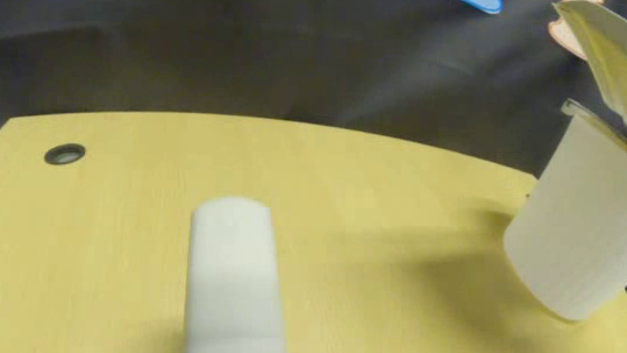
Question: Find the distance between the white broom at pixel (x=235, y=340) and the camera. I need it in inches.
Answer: ~4.0 in

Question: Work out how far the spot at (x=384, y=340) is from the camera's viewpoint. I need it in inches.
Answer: ~10.4 in

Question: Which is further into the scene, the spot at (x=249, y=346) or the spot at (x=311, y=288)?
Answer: The spot at (x=311, y=288)

